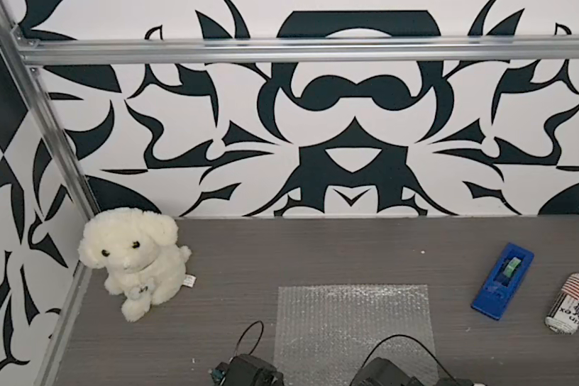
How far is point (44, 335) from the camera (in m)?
1.091
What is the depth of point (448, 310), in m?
1.069
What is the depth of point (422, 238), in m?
1.273
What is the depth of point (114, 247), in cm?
93.4
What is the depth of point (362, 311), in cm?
106.3
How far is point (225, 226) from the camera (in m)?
1.249
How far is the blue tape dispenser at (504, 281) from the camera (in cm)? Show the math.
Endpoints: (484, 314), (523, 248)
Actual span ≈ 15.8 cm
Apparent span = √((523 - 484)² + (314 - 248)²) = 77 px
Focal length ≈ 540 px
Depth = focal length · actual span / apparent span = 540 · 15.8 / 77 = 110.8 cm
